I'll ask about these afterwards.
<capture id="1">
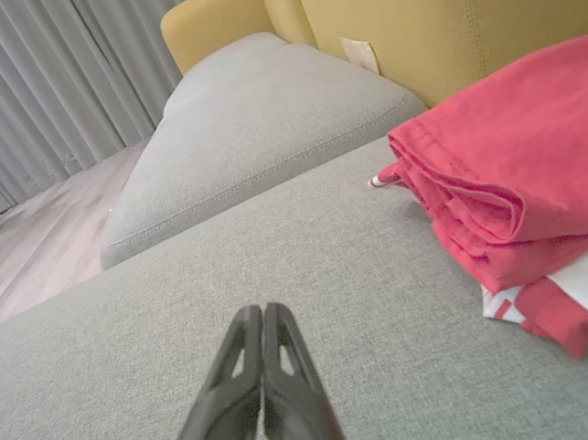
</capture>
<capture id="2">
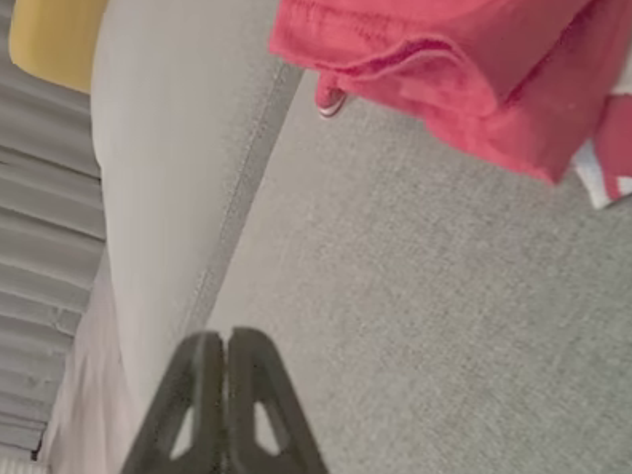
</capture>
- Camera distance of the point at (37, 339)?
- 4.030 metres
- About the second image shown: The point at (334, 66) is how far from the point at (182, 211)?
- 0.524 metres
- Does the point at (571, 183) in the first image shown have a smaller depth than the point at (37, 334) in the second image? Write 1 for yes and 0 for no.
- 1
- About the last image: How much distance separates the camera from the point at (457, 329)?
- 0.220 metres
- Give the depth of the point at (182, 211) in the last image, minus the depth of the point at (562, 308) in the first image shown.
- 0.550 metres
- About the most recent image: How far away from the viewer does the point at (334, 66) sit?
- 0.215 metres
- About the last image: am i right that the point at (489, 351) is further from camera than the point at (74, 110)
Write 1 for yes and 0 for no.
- 0
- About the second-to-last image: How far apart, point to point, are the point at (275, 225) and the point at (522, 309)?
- 0.210 metres
